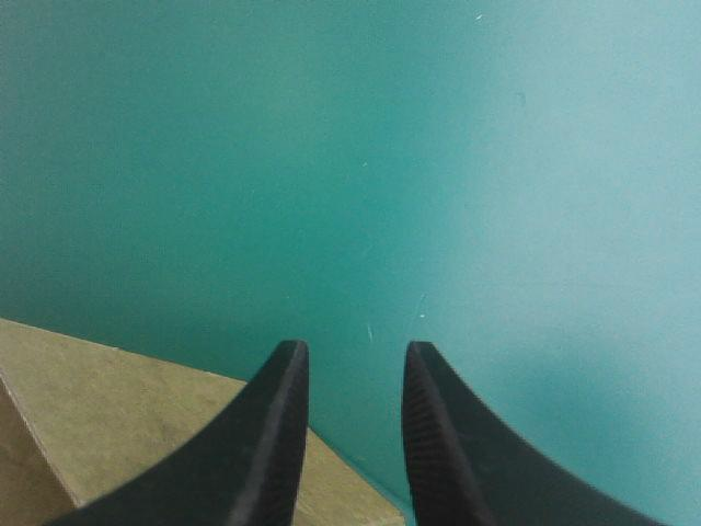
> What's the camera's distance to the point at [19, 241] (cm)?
Approx. 42.0 centimetres
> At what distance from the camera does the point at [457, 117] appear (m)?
Approx. 0.310 metres
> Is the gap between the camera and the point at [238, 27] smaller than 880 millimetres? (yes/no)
Yes
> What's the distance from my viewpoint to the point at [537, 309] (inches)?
Approx. 10.7 inches
